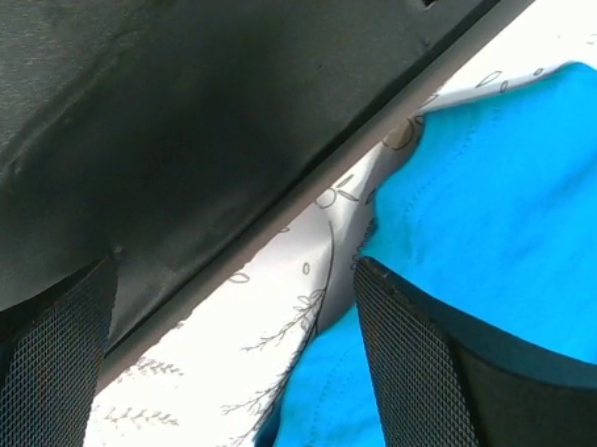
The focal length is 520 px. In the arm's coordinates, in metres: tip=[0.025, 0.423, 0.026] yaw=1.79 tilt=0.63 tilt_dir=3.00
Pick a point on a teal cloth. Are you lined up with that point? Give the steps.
Teal cloth: pixel (520, 213)
Spot straight below the gripper: (226, 253)
Gap right in the image ≈ 0.100 m
Gap up in the image ≈ 0.007 m
Image right, in the arm's axes = (cos(yaw), sin(yaw)) = (cos(1.79), sin(1.79)) = (-0.217, 0.976)
Image up, in the arm's axes = (-sin(yaw), cos(yaw)) = (-0.976, -0.217)
Move = gap right * image right + gap up * image up = 0.100 * (-0.217, 0.976) + 0.007 * (-0.976, -0.217) = (-0.029, 0.096) m
Goal = tip + move = (0.025, 0.423) + (-0.029, 0.096) = (-0.004, 0.519) m
Length of the move = sqrt((-0.029)^2 + 0.096^2) = 0.100 m
Lined up (within 0.02 m)? 0.100 >= 0.02, so no
